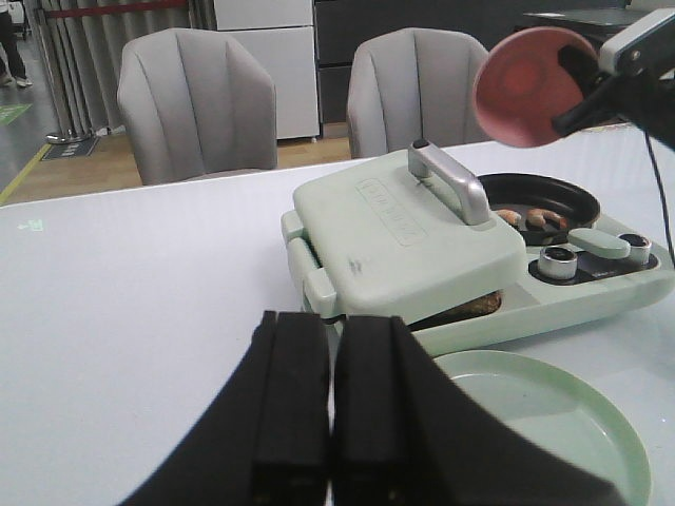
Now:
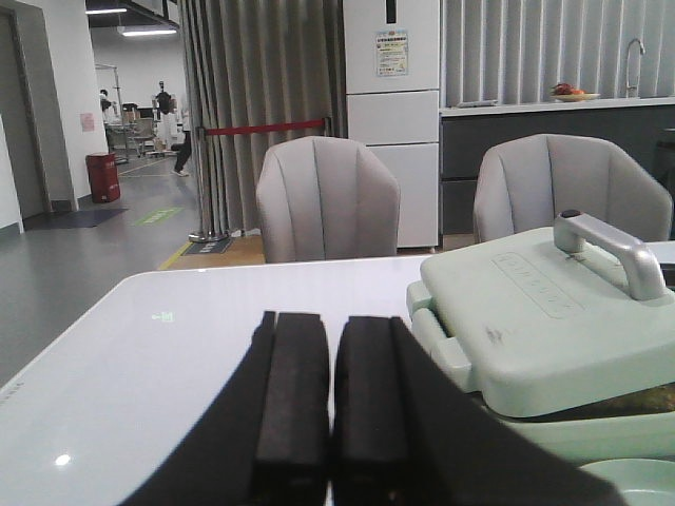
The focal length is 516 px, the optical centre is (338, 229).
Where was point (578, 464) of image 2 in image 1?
hidden
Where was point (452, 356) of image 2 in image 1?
[321, 287]
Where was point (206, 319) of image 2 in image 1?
[81, 257]
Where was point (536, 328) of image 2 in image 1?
[389, 256]
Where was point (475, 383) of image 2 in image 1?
[339, 310]
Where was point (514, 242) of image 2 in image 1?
[375, 167]
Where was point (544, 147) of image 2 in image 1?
[411, 42]
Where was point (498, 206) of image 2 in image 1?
[370, 105]
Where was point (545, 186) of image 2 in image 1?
[413, 82]
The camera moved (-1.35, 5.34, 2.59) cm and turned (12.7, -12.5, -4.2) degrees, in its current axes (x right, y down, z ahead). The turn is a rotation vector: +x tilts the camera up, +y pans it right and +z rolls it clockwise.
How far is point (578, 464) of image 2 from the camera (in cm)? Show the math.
Same point in image 1: hidden, so can't triangulate
Depth ≈ 36.7 cm
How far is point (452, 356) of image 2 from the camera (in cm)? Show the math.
Same point in image 1: (321, 287)
Lens distortion: small
Corrected for the turn = (321, 287) rotated by (-12.7, 12.5, 4.2) degrees = (428, 413)
Parallax in y = 413 − 356 = 57 px
Pixels from centre = 413 − 229 = 184 px
Depth = (focal length × move down − pixels from centre × move ahead) / parallax = (516 × 5.34 − 184 × 2.59) / 57 = (2755.44 − 476.56) / 57 = 2278.88 / 57 = 40.0 cm
